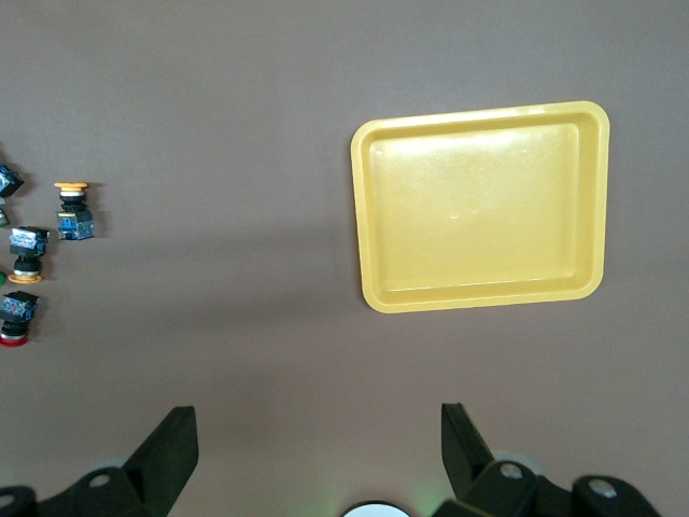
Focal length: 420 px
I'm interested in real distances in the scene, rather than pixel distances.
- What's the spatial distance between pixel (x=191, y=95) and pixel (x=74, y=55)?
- about 16.3 centimeters
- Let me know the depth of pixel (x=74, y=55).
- about 55.5 centimeters
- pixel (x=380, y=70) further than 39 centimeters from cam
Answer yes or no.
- yes
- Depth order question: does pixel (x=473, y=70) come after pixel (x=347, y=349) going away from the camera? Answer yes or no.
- no
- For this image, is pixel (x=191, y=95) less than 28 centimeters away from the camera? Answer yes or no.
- no
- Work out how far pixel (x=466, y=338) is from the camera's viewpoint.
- about 62.3 centimeters
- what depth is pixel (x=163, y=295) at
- about 62.5 centimeters
